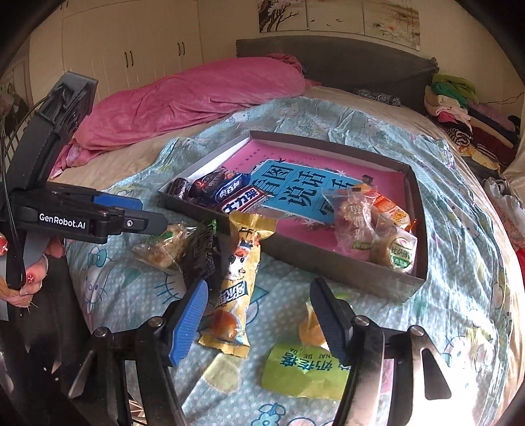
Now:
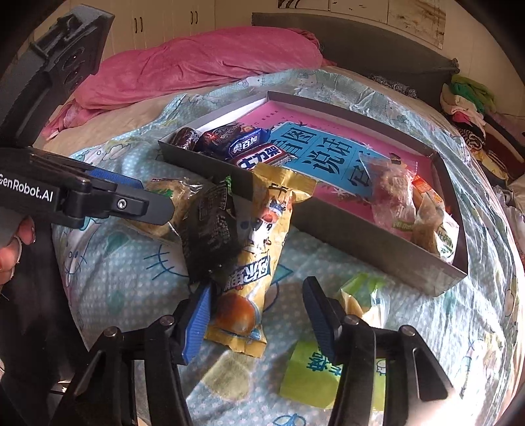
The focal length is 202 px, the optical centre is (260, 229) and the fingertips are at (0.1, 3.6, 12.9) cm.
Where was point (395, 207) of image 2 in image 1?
[353, 231]
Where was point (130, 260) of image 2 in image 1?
[144, 289]
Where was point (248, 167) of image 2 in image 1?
[230, 211]
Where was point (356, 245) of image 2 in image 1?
[322, 267]
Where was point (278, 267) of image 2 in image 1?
[256, 289]
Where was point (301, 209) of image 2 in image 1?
[271, 242]
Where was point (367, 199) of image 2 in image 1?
[334, 225]
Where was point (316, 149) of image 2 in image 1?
[292, 184]
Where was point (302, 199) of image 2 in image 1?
[266, 236]
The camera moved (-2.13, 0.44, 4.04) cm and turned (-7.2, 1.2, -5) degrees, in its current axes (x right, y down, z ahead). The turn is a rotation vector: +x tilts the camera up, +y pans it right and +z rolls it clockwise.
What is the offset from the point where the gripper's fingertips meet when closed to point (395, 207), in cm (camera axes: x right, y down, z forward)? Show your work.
Same point in image 1: (353, 231)
Lens distortion: too large to triangulate
Estimated depth ≈ 12.4 cm
Right of the camera ≈ 9.9 cm
Down from the camera ≈ -1.6 cm
From the fingertips = (right, down, depth) - fingertips = (9.9, -1.6, 12.4) - (0.1, 3.6, 12.9) = (9.8, -5.2, -0.5) cm
Between the fingers? no
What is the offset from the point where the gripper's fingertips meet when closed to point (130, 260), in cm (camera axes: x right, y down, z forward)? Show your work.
Same point in image 1: (144, 289)
Lens distortion: too large to triangulate
Estimated depth ≈ 13.0 cm
Right of the camera ≈ -9.9 cm
Down from the camera ≈ 2.4 cm
From the fingertips = (right, down, depth) - fingertips = (-9.9, 2.4, 13.0) - (0.1, 3.6, 12.9) = (-10.0, -1.2, 0.1) cm
Between the fingers? no
